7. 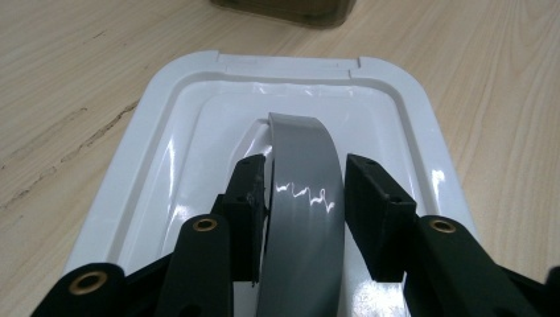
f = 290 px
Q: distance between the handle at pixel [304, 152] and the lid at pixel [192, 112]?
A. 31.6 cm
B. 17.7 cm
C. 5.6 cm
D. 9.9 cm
D. 9.9 cm
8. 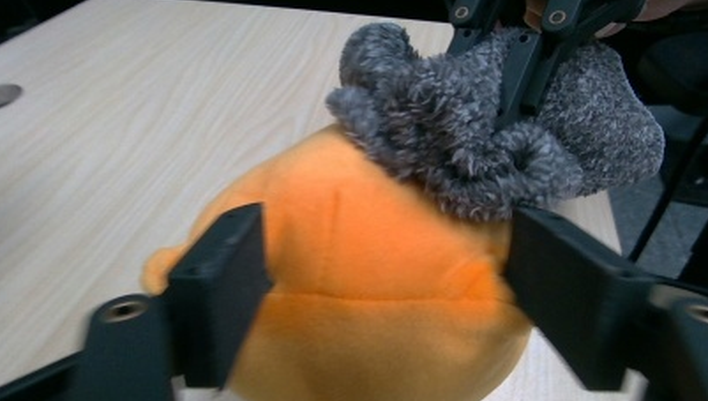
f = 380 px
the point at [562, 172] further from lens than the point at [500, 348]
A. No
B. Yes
B. Yes
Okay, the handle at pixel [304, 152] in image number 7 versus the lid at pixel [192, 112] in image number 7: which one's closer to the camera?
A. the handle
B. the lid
A. the handle
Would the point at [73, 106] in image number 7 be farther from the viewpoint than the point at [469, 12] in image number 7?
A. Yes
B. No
B. No
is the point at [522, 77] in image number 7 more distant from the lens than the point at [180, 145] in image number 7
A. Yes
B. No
A. Yes
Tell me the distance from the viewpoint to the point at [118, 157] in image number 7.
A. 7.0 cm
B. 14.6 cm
B. 14.6 cm
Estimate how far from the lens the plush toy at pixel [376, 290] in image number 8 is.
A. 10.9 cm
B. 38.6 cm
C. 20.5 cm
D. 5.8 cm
A. 10.9 cm
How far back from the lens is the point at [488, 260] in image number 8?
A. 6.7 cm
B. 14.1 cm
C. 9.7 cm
C. 9.7 cm
